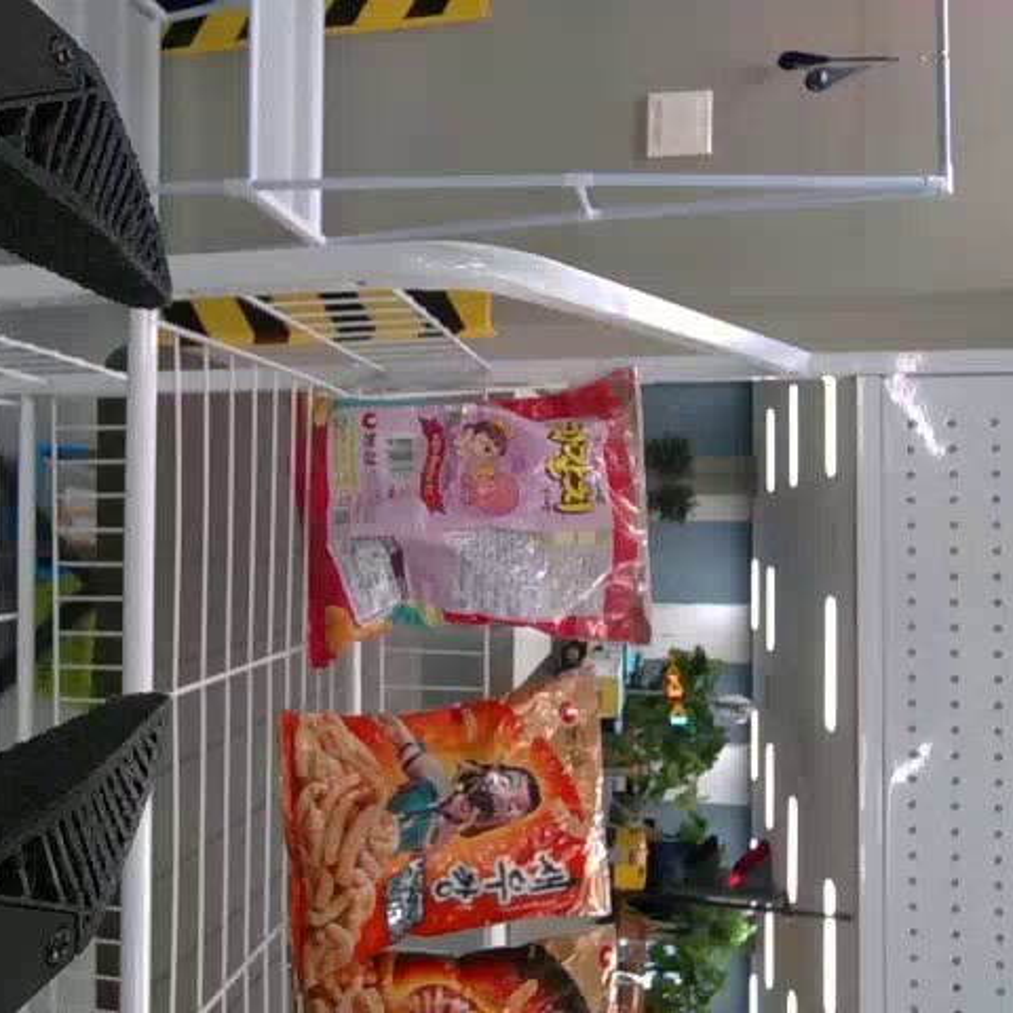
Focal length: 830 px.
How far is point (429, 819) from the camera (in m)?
0.502
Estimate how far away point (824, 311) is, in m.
1.510
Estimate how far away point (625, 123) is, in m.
1.570
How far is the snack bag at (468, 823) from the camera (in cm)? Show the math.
Real size ≈ 19.8 cm
Edge pixels: (290, 849), (601, 805)
Apparent size = √((601 - 290)² + (849 - 805)²) = 314 px
Distance from the camera = focal length · real size / apparent size = 830 · 19.8 / 314 = 52.3 cm
